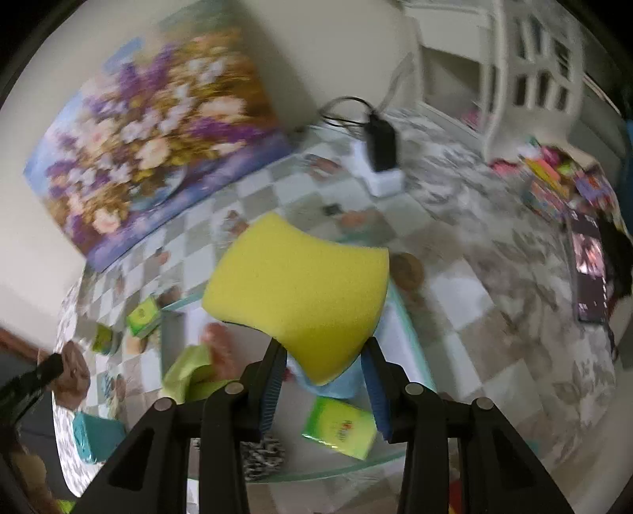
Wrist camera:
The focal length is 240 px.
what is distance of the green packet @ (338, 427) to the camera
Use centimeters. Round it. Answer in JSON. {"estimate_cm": 19}
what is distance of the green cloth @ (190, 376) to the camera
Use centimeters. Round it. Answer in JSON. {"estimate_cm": 21}
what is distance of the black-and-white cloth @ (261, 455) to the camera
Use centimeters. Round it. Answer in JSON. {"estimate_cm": 18}
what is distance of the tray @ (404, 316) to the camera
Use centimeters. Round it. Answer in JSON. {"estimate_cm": 22}
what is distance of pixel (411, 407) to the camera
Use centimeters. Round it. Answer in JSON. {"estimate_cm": 7}
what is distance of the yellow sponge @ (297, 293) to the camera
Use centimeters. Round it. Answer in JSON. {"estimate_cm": 11}
